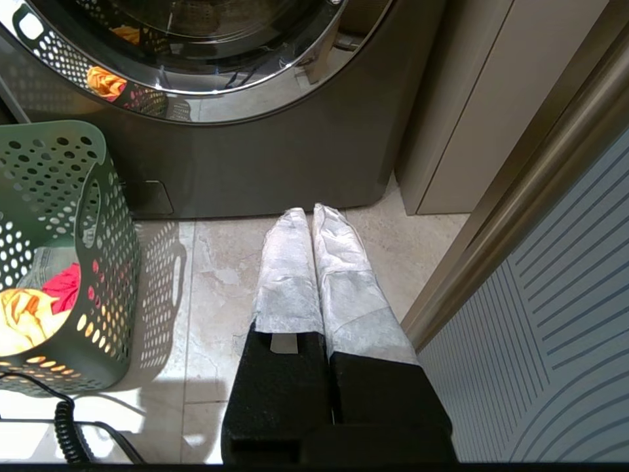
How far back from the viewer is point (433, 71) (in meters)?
0.74

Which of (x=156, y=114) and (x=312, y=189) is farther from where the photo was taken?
(x=312, y=189)

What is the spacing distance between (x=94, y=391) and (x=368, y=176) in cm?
67.4

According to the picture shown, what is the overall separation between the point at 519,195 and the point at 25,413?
841 mm

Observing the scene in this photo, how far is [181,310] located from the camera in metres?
0.84

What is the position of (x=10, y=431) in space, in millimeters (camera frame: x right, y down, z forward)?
(-362, 233, 465)

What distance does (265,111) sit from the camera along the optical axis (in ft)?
2.27

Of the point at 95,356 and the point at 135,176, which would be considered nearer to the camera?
the point at 95,356

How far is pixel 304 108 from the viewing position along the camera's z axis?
706mm

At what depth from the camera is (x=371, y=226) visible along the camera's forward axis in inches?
38.28

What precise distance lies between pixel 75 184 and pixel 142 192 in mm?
133

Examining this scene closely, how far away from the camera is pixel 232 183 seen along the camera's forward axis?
85.1cm

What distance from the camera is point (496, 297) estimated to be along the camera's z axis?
0.34 m

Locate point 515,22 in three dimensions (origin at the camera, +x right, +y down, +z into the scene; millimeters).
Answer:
(270, -288, 589)

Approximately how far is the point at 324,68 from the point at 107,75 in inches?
12.66

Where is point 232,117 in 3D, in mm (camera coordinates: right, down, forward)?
(-138, -198, 693)

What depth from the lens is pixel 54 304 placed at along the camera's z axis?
0.68 meters

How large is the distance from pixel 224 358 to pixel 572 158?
2.270ft

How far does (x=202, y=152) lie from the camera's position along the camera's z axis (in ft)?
2.52

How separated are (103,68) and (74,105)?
118mm

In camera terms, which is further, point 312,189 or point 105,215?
point 312,189
